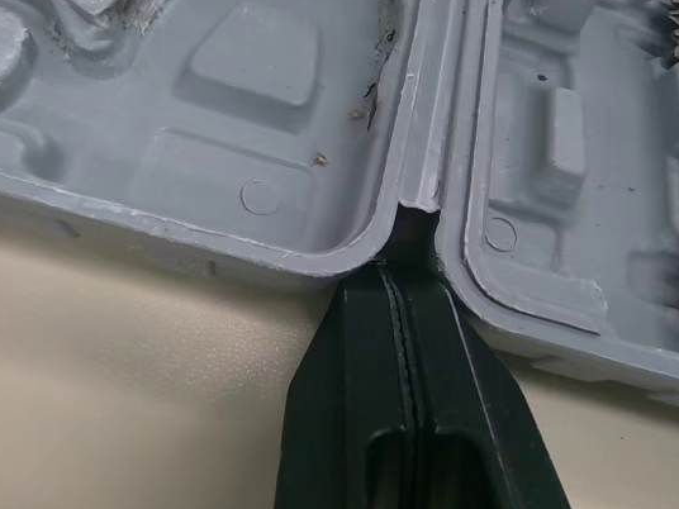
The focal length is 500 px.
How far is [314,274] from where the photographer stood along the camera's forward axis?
7.6 cm

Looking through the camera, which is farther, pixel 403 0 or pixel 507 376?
pixel 403 0

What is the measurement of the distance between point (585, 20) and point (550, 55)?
0.74 inches

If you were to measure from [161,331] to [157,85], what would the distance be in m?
0.05

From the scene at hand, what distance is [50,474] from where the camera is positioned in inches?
3.10

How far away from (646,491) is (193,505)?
82mm

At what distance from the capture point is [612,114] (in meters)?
0.12

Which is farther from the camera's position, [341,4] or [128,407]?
[341,4]

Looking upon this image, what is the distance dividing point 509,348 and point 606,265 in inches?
1.40

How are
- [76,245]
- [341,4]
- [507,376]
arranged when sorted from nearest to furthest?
[507,376], [76,245], [341,4]

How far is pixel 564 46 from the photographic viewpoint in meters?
0.13

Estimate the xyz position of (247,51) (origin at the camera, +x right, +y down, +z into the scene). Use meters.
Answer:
(-0.020, -0.044, 0.107)

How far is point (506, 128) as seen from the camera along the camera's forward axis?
0.11 metres

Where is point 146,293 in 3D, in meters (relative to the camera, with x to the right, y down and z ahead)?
(-0.035, 0.007, 0.091)

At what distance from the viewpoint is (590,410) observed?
9.6 cm

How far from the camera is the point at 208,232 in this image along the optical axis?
78 mm

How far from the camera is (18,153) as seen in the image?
79mm

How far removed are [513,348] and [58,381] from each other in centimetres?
7.7

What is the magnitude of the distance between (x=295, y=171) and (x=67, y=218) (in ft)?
0.14

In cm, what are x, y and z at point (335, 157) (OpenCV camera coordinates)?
(-0.1, -2.0, 10.2)

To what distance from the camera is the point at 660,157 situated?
4.71 inches

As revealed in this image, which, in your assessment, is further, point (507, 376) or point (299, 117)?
point (299, 117)

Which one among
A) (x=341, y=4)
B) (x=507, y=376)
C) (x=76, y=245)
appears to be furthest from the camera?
(x=341, y=4)
